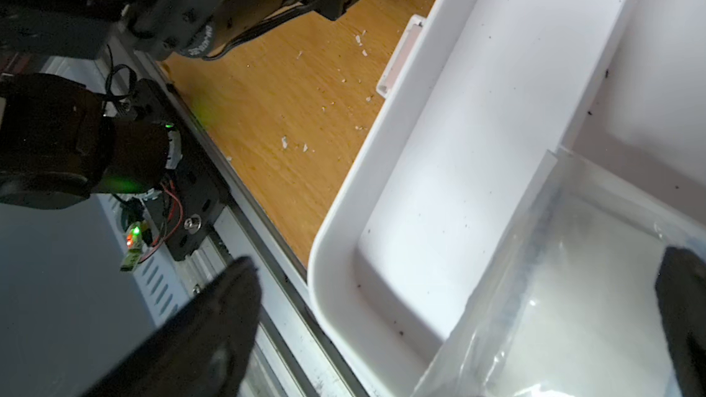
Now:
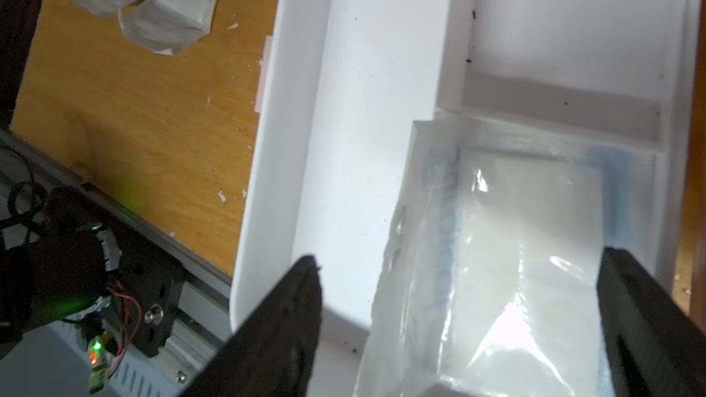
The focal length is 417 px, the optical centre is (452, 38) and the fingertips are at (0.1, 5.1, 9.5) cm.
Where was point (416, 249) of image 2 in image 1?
[507, 264]
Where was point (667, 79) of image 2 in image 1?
out of view
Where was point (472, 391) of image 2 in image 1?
out of view
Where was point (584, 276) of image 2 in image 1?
[659, 357]
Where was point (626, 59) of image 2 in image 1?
out of view
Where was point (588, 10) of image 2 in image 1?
out of view
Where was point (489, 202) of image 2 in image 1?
[576, 249]
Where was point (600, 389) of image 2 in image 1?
out of view
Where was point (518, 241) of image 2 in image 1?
[597, 298]
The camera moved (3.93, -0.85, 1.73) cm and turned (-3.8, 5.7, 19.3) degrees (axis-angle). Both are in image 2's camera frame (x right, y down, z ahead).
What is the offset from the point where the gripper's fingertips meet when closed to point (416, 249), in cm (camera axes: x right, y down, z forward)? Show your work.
Match in image 1: (507, 264)
Lens distortion: small
Without the rotation = (507, 264) rotated by (3.8, -5.7, -19.3) degrees = (528, 204)
Disparity in x = 528 - 416 = 112 px
Pixels from centre = 528 - 452 = 76 px
Depth = (focal length * move right - pixels from centre * move ahead) / disparity = (417 * 3.93 - 76 * 1.73) / 112 = (1638.81 - 131.48) / 112 = 1507.33 / 112 = 13.5 cm
Right of the camera: about -1.2 cm
Down from the camera: about 6.4 cm
Offset = (right, down, depth) - fingertips = (-1.2, 6.4, 13.5) - (0.1, 5.1, 9.5) = (-1.3, 1.3, 4.0) cm
Is that point where the fingertips would close? no
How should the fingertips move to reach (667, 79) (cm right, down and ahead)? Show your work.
Match in image 1: out of view, so can't triangulate
Depth: about 13.5 cm
Right of the camera = (x - centre x) * depth / focal length = (667 - 452) * 13.5 / 417 = 7.0 cm
Down from the camera = (y - centre y) * depth / focal length = (79 - 38) * 13.5 / 417 = 1.3 cm
Offset = (right, down, depth) - fingertips = (7.0, 1.3, 13.5) - (0.1, 5.1, 9.5) = (6.9, -3.8, 4.0) cm
Is that point where the fingertips would close? no
